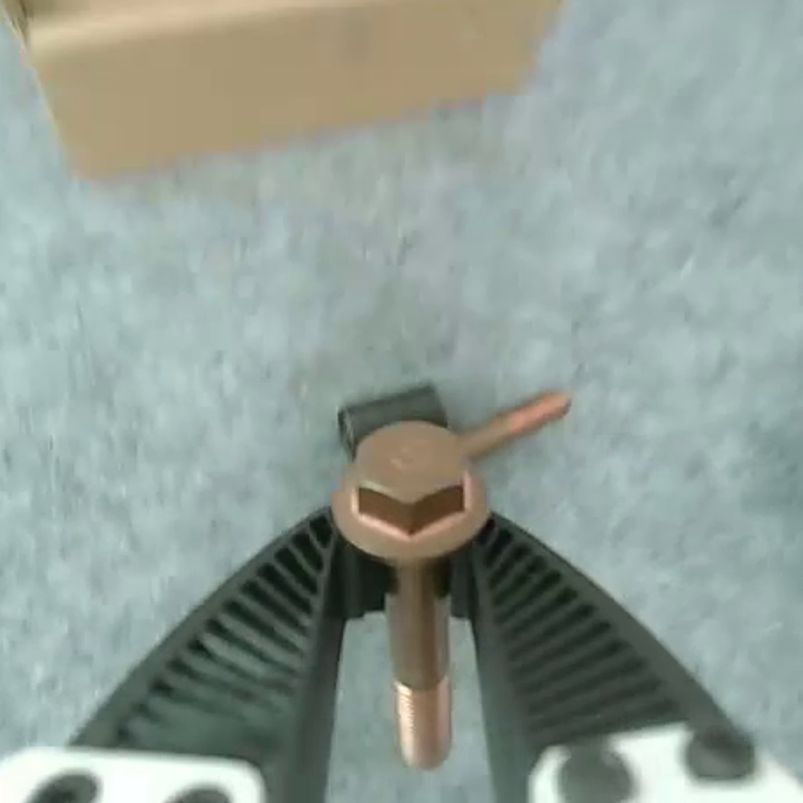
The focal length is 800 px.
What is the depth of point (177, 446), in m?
0.266
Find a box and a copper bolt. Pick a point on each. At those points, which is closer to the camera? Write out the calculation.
Box: at (165, 55), depth: about 26.0 cm
Copper bolt: at (409, 503), depth: about 10.4 cm
Compare the depths: 10.4 < 26.0
Closer to the camera: copper bolt
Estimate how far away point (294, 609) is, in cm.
9.4
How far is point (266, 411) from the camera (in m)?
0.276
